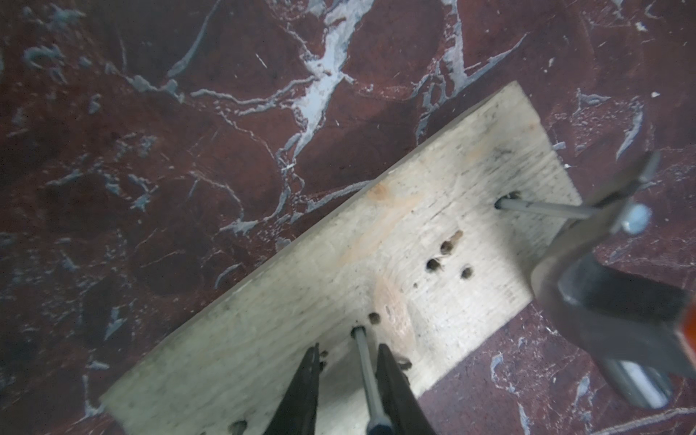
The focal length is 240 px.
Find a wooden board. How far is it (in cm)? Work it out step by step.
Location: (214, 376)
Edge pixels: (303, 234), (422, 392)
Size in the image = √((422 − 303)² + (392 − 234)²) = 198 px
Physical size ≈ 7.9 cm
Depth = focal length × physical size ÷ size in the image = 240 × 7.9 ÷ 198 = 9.6 cm
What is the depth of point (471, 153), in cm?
10.2
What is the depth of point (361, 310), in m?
0.098
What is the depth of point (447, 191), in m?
0.101
